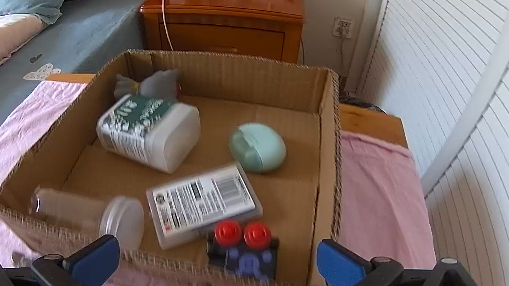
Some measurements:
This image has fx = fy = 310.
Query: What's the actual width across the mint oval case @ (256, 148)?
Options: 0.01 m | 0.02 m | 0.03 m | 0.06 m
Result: 0.06 m
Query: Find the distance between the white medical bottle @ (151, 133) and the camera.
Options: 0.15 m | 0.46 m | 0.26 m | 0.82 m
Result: 0.26 m
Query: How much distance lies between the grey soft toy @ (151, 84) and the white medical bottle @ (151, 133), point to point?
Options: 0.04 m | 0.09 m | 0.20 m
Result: 0.09 m
